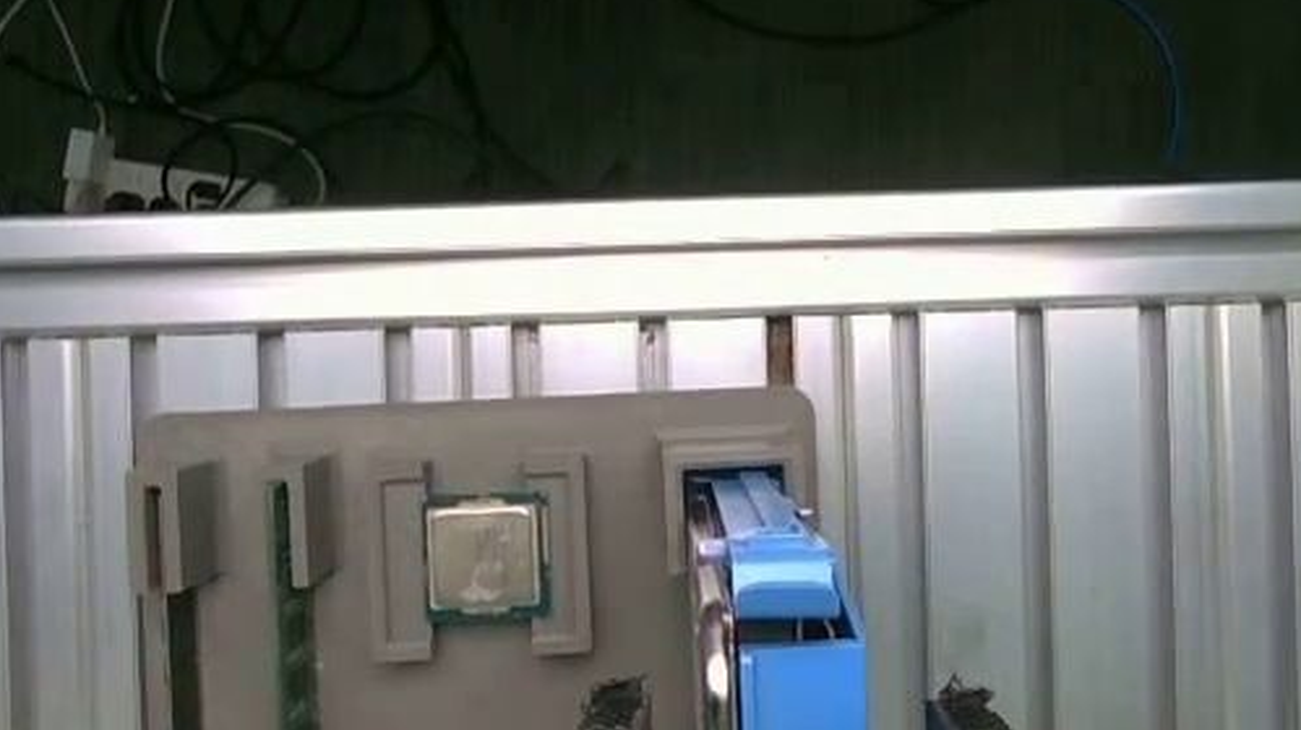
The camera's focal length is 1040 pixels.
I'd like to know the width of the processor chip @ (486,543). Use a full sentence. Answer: The processor chip @ (486,543) has a width of 0.033 meters.
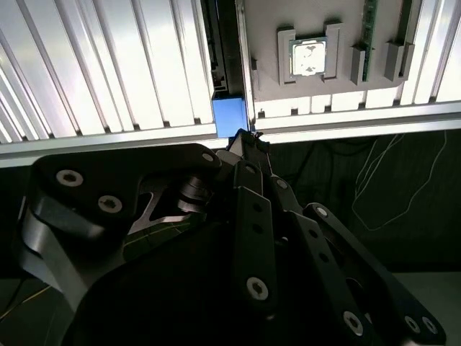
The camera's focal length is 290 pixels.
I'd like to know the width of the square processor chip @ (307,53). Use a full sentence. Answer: The square processor chip @ (307,53) has a width of 0.035 meters.
